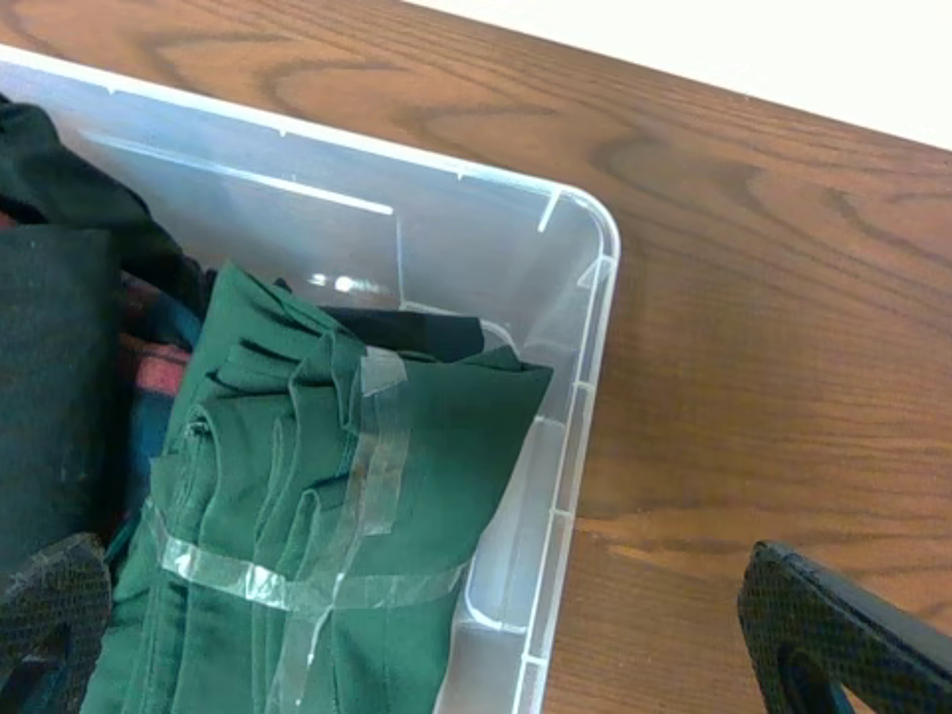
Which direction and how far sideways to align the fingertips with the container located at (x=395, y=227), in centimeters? left 1.6cm
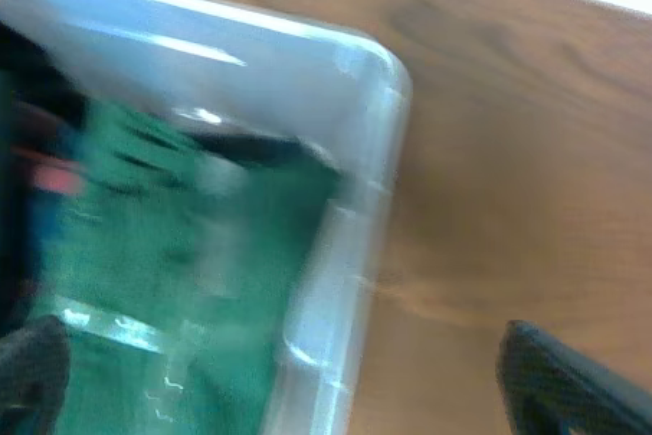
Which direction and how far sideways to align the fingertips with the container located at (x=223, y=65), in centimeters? left 4.2cm
